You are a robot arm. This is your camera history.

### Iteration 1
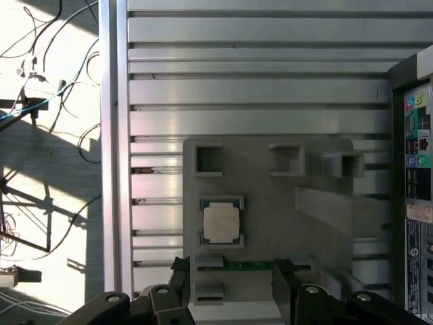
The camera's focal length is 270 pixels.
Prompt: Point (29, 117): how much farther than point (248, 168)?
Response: Roughly 31.5 in


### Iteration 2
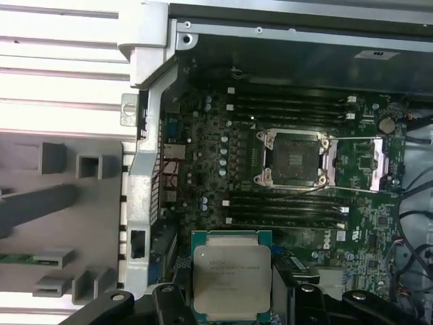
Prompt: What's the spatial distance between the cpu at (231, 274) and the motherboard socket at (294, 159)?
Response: Roughly 8.9 in

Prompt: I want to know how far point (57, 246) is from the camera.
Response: Roughly 13.7 in

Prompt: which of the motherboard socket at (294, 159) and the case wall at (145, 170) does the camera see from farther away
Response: The motherboard socket

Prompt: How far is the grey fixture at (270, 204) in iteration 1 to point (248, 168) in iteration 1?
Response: Roughly 2.1 in

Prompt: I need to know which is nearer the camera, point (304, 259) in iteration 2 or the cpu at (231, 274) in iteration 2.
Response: The cpu at (231, 274) in iteration 2

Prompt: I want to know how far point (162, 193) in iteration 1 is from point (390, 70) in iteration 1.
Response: Roughly 12.8 in

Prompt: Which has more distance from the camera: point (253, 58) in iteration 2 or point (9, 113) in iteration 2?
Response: Point (9, 113) in iteration 2

